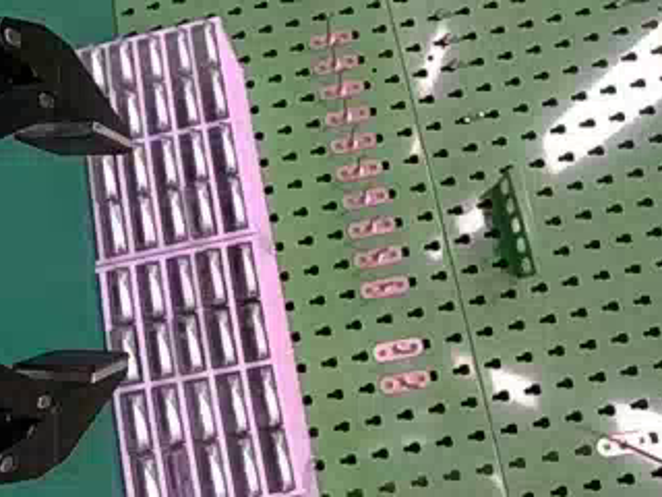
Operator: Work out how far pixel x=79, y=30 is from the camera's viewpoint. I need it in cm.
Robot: 67.8 centimetres
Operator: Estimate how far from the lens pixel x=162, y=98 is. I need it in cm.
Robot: 62.2 centimetres
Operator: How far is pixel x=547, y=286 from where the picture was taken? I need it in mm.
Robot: 709 millimetres
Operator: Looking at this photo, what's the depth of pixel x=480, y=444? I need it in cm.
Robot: 67.5 centimetres
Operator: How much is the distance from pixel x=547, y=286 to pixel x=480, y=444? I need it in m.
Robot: 0.264 metres
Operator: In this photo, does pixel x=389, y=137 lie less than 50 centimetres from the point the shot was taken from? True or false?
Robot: false
